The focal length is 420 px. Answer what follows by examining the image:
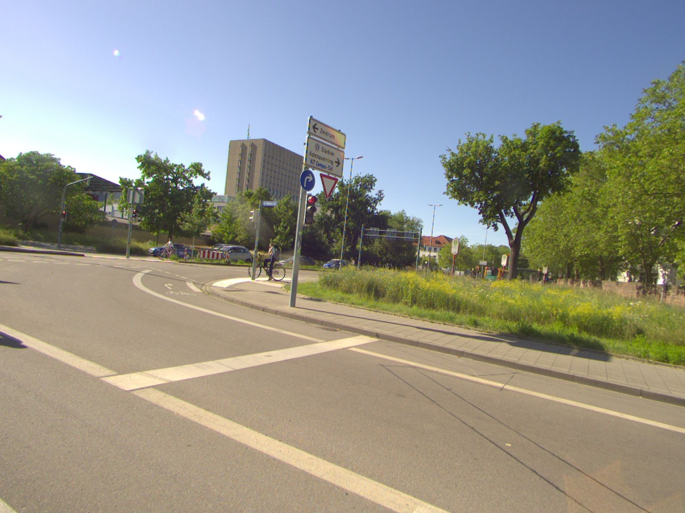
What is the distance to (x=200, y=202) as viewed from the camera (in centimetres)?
5270

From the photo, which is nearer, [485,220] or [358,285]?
[358,285]

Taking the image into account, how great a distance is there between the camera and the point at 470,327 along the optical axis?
37.9ft

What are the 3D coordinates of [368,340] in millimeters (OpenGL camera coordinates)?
(569, -1771, -9174)

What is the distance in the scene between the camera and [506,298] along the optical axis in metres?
14.4

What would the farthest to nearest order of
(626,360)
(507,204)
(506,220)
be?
(506,220) > (507,204) > (626,360)

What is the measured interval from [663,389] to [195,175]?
5514cm

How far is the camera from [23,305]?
8014 millimetres

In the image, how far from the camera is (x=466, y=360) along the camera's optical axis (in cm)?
838

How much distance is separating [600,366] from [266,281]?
13727mm

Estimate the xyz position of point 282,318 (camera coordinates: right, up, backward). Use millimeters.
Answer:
(-1556, -1542, -10848)

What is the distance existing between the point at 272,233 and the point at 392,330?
60.2 meters

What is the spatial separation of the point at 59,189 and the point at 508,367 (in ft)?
140

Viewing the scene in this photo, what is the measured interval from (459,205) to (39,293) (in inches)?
965

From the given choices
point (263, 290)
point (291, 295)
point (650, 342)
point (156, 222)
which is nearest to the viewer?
point (650, 342)

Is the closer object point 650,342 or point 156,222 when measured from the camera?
point 650,342

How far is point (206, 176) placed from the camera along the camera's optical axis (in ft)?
183

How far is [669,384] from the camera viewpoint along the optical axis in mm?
7604

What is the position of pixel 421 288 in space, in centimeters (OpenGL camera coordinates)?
(267, -105, -1432)

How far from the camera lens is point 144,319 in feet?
27.2

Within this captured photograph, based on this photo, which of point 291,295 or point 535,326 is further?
point 291,295

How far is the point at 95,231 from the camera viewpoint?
55986 millimetres

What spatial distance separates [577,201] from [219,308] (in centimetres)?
3710
